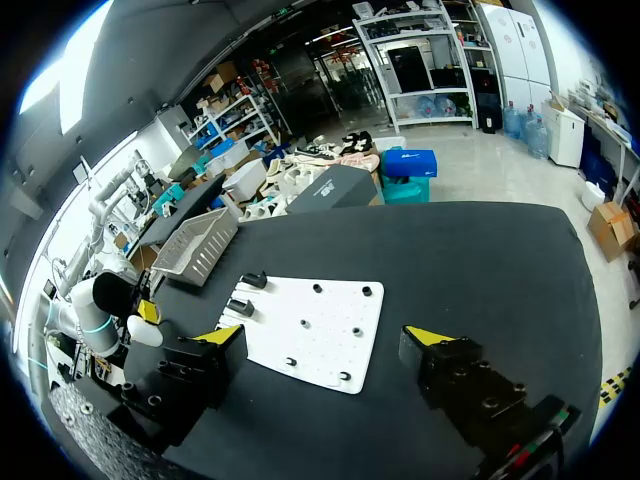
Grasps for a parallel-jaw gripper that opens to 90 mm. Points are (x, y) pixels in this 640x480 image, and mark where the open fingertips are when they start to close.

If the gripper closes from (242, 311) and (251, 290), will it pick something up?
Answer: No

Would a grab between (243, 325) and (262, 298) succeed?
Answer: Yes

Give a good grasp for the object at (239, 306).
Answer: [[230, 310], [260, 311]]

